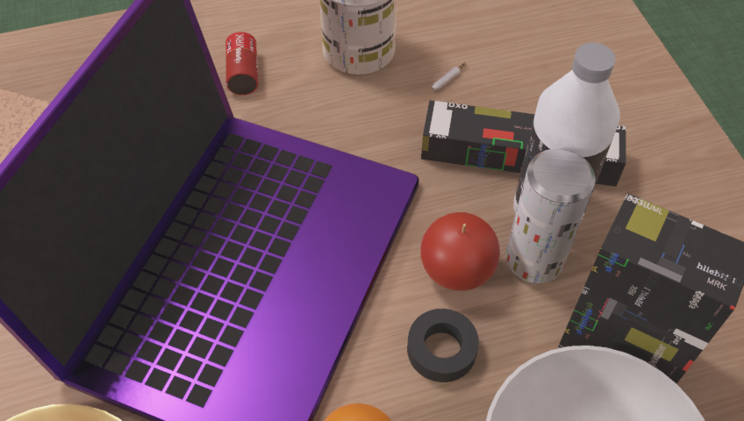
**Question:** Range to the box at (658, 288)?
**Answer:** 571 mm

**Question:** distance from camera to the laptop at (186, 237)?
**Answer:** 753 mm

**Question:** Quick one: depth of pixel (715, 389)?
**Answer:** 685 mm

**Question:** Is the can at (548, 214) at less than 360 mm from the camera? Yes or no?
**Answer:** no

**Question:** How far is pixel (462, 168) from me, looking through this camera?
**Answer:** 814 mm

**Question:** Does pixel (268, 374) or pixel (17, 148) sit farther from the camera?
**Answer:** pixel (268, 374)

